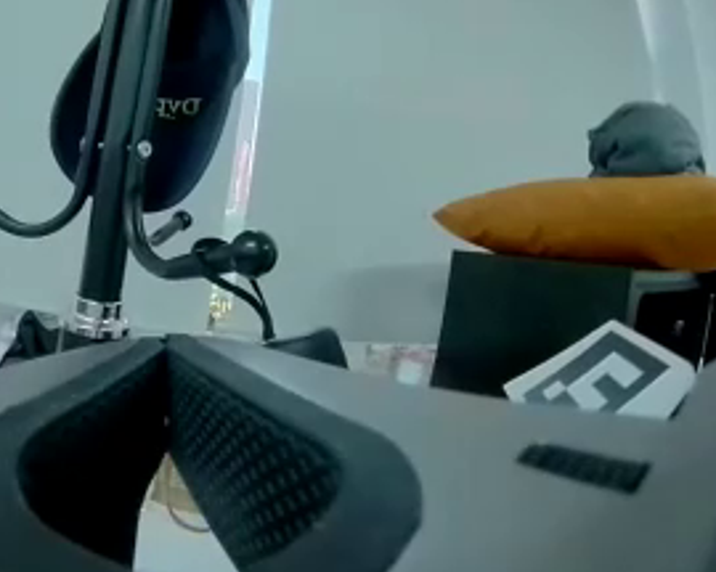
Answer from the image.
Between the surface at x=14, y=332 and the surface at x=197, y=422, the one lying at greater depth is the surface at x=14, y=332.
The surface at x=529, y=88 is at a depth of one hundred twenty-two centimetres.
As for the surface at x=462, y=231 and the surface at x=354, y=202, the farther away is the surface at x=354, y=202.
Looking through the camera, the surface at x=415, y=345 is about one hundred fifteen centimetres away.
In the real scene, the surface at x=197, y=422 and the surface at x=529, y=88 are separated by one hundred forty-one centimetres, point to point.
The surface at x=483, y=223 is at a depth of seventy-nine centimetres.
